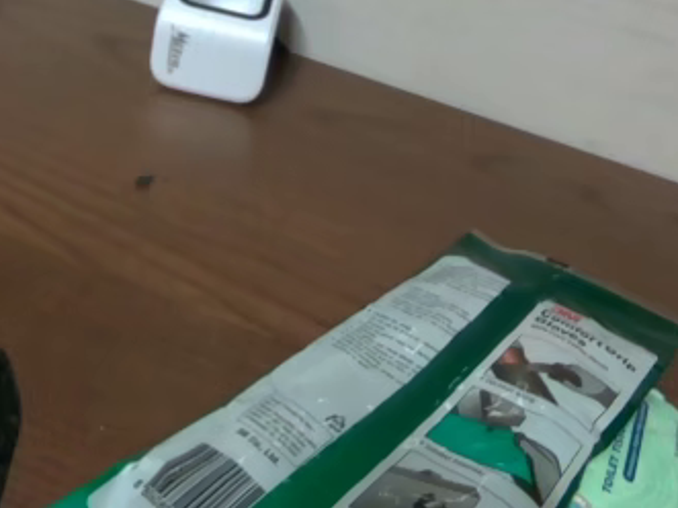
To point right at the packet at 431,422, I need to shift 0.04 metres to the right and 0.14 metres down.
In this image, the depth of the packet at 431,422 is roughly 0.27 metres.
